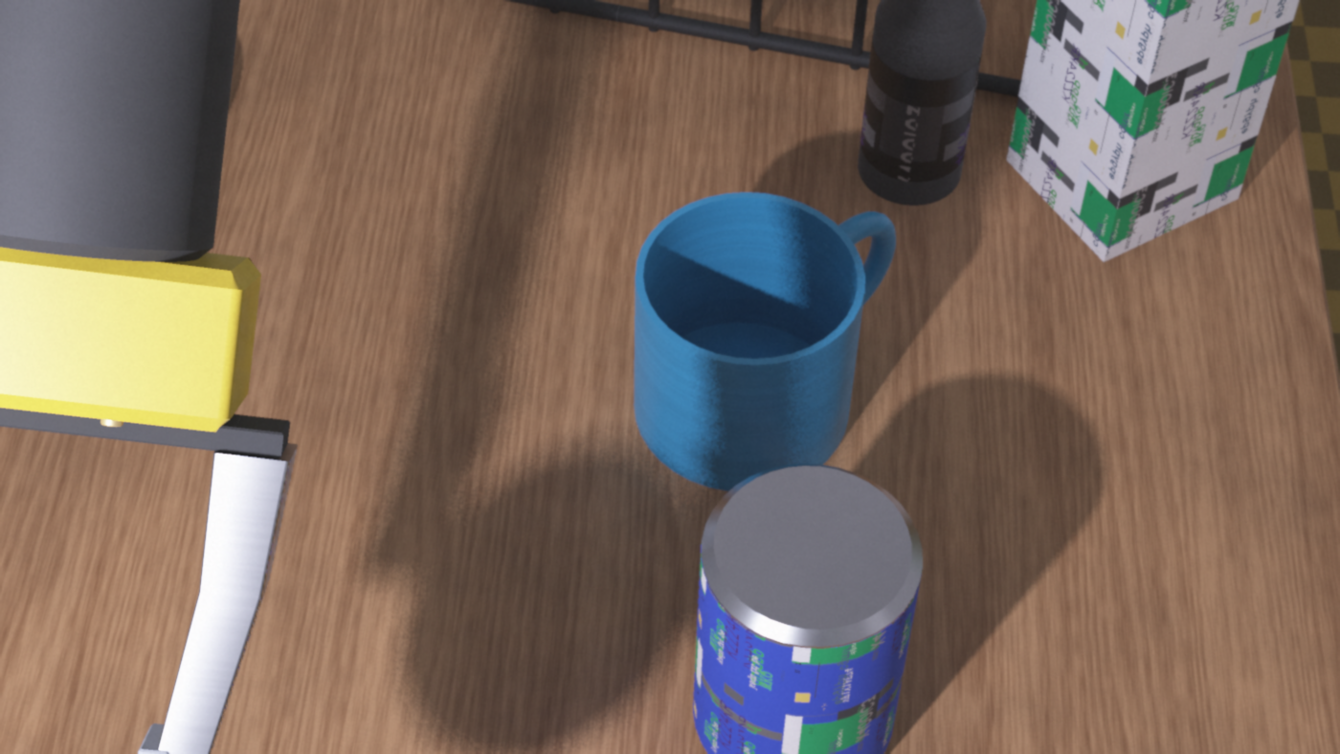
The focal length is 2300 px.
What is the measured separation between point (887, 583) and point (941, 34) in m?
0.280

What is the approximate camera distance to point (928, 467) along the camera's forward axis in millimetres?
923

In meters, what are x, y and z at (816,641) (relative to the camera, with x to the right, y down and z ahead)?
(0.048, 0.086, 0.744)

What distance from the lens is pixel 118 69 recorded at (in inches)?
19.45

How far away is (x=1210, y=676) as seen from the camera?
0.864m

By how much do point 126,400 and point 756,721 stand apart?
335 millimetres

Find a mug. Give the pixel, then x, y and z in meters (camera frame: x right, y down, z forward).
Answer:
(750, 308), at (0.034, -0.028, 0.956)

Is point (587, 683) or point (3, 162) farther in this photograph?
point (587, 683)

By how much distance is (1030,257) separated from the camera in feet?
3.266

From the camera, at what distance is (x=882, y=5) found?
3.136 feet

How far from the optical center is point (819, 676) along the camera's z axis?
758 millimetres

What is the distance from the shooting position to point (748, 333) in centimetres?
96.0

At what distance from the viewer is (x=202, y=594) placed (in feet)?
1.739

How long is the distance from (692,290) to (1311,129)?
1.220 meters

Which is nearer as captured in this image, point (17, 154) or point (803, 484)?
point (17, 154)

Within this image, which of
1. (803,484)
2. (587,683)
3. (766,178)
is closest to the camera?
(803,484)

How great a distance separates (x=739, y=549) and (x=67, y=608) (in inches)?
10.89

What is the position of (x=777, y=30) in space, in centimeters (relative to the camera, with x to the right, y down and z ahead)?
(5.1, -16.3, 108.3)
